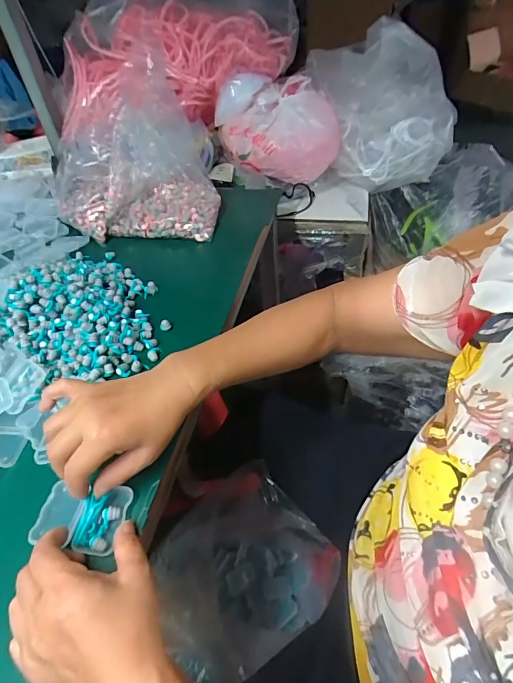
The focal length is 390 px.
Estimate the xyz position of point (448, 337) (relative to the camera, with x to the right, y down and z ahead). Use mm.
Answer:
(148, -3, 298)

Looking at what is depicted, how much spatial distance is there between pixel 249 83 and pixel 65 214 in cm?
48.3

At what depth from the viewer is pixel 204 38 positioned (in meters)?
0.802

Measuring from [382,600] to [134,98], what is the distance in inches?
33.47

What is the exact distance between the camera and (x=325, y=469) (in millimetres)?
572

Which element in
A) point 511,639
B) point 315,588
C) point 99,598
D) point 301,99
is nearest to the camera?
point 511,639

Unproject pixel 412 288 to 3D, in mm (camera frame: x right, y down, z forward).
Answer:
(127, -44, 315)

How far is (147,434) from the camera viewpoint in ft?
1.021

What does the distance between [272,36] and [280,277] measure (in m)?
0.626

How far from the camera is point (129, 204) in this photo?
0.700m

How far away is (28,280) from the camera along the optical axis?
19.72 inches

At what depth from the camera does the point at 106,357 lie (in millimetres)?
448

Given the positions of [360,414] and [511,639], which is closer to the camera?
[511,639]

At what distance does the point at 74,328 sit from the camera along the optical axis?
0.477 m

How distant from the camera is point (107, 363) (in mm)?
449

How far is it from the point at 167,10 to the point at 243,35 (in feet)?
0.582

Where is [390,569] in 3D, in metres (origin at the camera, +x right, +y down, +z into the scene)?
(0.113, 0.192, 0.326)

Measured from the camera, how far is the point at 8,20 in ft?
1.969

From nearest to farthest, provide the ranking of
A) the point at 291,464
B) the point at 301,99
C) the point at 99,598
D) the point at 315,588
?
the point at 99,598
the point at 291,464
the point at 315,588
the point at 301,99

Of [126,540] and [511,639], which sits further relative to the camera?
[126,540]

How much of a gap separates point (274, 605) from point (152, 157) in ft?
2.774

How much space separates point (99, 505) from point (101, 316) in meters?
0.238

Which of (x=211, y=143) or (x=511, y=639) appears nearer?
(x=511, y=639)
